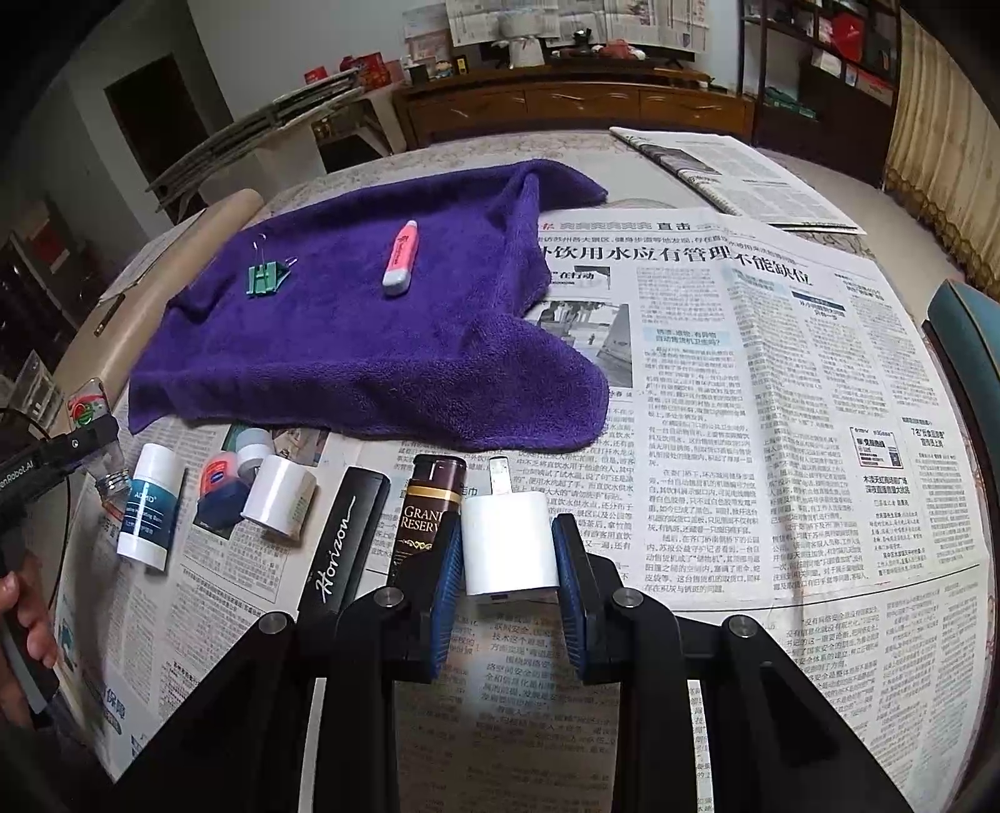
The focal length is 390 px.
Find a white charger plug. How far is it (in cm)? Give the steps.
Pixel: (510, 544)
Edge pixels: (461, 531), (550, 521)
Size in pixels = sqrt((550 - 461)^2 + (531 - 521)^2) = 90 px
Actual size: about 2.5 cm
Depth = focal length * actual size / size in pixels = 390 * 2.5 / 90 = 10.8 cm
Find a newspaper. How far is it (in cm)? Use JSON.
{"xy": [750, 388], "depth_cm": 15.8}
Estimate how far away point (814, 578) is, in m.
0.108
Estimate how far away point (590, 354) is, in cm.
18.3
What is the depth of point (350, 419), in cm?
16.9
